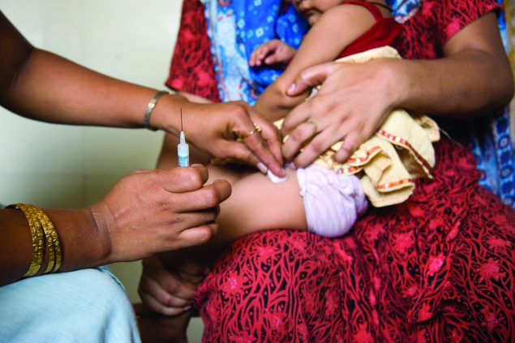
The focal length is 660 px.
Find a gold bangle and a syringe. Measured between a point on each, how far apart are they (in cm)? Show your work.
Gold bangle: at (35, 239), depth: about 54.4 cm
Syringe: at (182, 148), depth: about 59.2 cm
Difference across the image: about 13.9 cm
Depth difference = 59.2 - 54.4 = 4.8 cm
Distance = sqrt(difference across the image^2 + depth difference^2) = sqrt(13.9^2 + 4.8^2) = 14.7 cm
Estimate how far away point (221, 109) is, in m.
0.703
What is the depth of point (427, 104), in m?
0.730
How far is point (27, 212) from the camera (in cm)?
55.4
